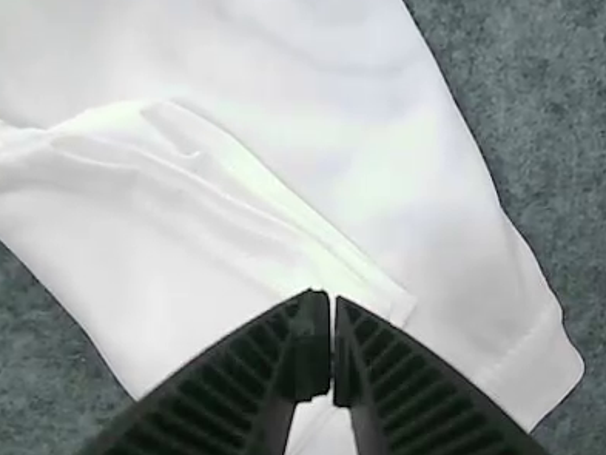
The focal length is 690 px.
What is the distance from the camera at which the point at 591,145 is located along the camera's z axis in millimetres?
223

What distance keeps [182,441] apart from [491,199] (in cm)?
14.9

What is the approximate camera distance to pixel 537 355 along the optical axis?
0.752ft

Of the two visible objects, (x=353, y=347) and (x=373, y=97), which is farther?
(x=373, y=97)

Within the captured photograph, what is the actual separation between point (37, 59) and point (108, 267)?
6.2 cm

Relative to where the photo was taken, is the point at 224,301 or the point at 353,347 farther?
the point at 224,301

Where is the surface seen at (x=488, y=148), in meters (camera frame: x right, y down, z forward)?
(0.060, -0.026, 0.220)

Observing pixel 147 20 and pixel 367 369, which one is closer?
pixel 367 369

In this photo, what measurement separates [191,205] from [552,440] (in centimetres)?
15.6

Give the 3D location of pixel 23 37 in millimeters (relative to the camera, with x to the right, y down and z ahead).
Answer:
(-76, -52, 200)

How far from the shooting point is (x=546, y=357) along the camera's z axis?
0.757 feet

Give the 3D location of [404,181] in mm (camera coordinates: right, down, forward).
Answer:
(32, -15, 216)

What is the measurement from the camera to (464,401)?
0.099m

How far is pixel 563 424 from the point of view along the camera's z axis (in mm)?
248

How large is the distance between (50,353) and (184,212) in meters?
0.065

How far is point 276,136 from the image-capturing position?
211mm

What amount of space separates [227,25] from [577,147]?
11.9cm

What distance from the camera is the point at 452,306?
0.221 metres

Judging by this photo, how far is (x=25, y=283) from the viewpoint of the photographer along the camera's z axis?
8.54 inches

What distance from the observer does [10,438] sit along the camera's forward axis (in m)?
0.228

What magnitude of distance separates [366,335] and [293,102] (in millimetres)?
107
